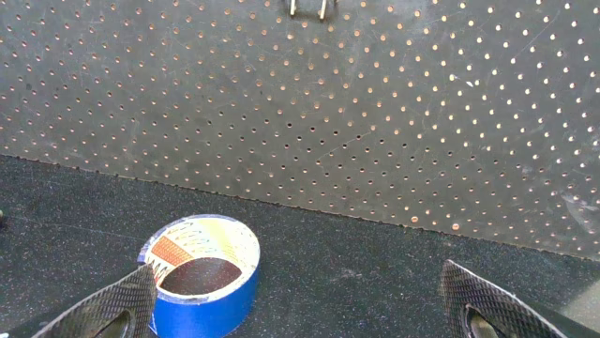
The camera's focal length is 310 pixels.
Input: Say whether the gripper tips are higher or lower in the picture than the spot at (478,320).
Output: The gripper tips are higher in the picture.
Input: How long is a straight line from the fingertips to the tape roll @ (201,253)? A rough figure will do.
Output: 21 centimeters.
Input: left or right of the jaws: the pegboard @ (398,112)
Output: Right!
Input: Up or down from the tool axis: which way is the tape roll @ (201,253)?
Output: The gripper should go down.
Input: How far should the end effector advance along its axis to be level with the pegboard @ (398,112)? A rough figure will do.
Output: 24 centimeters more.
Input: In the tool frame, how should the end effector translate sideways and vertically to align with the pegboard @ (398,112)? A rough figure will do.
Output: The gripper should go 10 centimeters right and 2 centimeters down.
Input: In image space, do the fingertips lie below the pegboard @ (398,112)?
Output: Yes.
